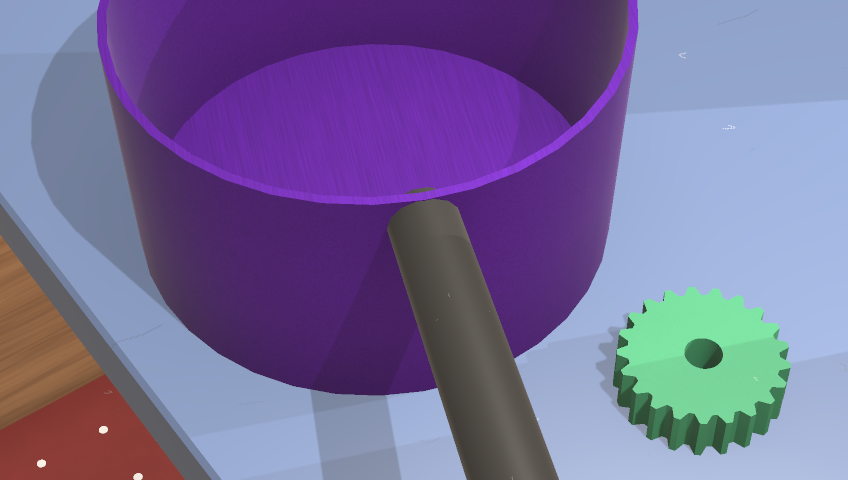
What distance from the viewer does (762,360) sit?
0.595m

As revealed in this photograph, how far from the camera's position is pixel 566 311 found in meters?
0.625

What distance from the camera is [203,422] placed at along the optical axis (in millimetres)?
601

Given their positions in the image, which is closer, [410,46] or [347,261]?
[347,261]

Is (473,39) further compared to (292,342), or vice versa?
(473,39)

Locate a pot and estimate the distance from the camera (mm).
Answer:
(376, 137), 679 mm

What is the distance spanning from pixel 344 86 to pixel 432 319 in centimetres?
21.3

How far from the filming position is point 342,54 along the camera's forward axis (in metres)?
0.707

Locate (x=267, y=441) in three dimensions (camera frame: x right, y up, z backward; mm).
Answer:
(-50, -64, -596)

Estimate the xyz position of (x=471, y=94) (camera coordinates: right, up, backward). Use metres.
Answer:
(0.018, 0.054, -0.693)

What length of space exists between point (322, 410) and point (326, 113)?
0.131 m

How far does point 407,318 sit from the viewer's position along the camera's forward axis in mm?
578

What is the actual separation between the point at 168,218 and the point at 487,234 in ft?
0.330

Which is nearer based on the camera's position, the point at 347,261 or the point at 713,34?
the point at 347,261

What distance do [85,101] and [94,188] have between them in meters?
0.045

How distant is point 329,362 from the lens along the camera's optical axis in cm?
59.5

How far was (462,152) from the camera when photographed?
0.674m

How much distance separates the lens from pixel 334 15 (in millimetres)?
698
